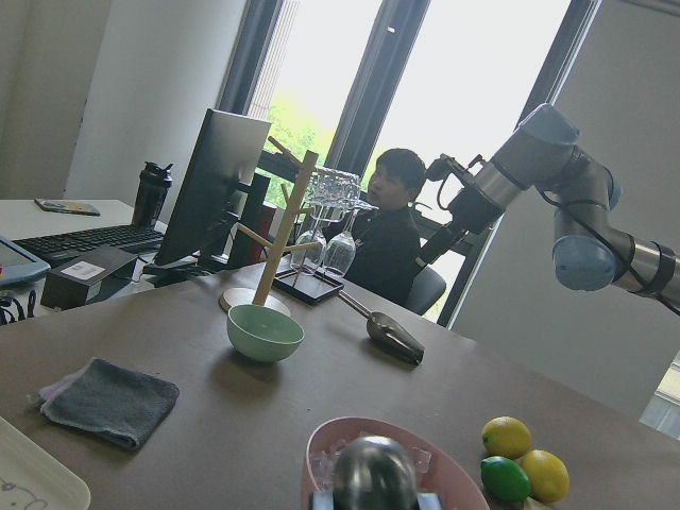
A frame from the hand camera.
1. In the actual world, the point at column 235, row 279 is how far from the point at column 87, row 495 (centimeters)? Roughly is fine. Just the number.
70
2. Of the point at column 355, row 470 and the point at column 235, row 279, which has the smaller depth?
point at column 355, row 470
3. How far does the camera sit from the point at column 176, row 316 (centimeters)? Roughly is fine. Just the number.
86
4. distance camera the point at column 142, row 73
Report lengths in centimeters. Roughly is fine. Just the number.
234
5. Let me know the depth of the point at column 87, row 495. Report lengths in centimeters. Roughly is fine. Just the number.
44
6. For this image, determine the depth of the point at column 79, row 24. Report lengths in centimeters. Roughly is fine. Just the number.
204
